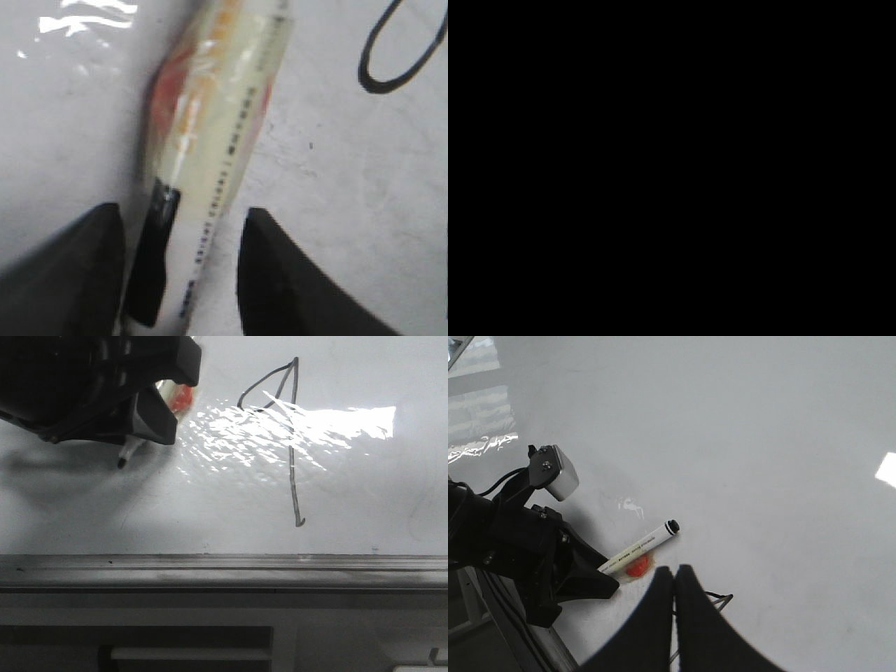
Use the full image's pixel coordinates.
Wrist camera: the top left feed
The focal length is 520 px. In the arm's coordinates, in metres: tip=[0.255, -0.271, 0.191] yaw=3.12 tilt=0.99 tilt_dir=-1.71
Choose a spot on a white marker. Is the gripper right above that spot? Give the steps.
White marker: at (211, 162)
Going straight down, the gripper lands at: (179, 245)
Error right in the picture ≈ 0.002 m
Error up in the picture ≈ 0.010 m
Picture right, in the arm's axes = (cos(yaw), sin(yaw)) = (cos(3.12), sin(3.12)) = (-1.000, 0.022)
Picture up, in the arm's axes = (-sin(yaw), cos(yaw)) = (-0.022, -1.000)
Move = error right · picture right + error up · picture up = 0.002 · (-1.000, 0.022) + 0.010 · (-0.022, -1.000) = (-0.002, -0.010) m
New position = tip + move = (0.255, -0.271) + (-0.002, -0.010) = (0.253, -0.281) m
Length of the move = √((-0.002)² + (-0.010)²) = 0.010 m
Lined up (within 0.02 m)? 0.010 < 0.02, so yes
